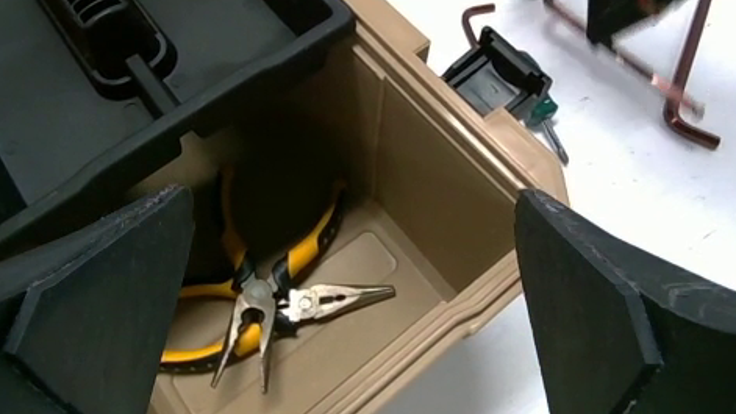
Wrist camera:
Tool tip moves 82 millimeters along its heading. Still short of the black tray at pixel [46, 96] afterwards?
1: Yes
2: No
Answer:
1: Yes
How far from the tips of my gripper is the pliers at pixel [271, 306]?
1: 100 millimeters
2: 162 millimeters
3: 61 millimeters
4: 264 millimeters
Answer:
4: 264 millimeters
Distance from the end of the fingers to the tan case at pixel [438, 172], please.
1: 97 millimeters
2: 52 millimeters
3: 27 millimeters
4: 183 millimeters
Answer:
4: 183 millimeters
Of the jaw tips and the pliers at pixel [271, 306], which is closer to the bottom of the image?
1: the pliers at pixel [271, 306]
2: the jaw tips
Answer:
1: the pliers at pixel [271, 306]
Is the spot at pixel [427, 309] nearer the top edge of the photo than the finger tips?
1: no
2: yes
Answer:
1: no
